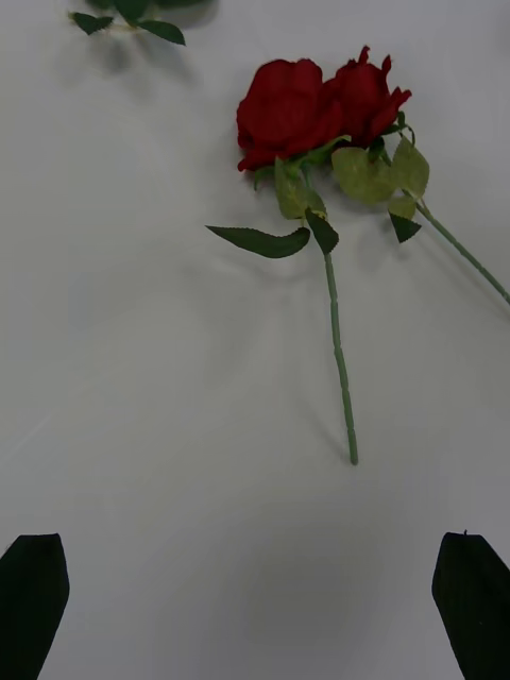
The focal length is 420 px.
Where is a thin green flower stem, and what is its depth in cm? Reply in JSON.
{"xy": [353, 447], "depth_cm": 32.3}
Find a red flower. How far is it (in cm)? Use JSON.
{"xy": [282, 109], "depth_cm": 29.6}
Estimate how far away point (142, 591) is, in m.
0.258
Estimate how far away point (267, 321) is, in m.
0.322
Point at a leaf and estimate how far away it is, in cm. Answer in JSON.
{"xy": [353, 171], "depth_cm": 34.1}
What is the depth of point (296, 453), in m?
0.309
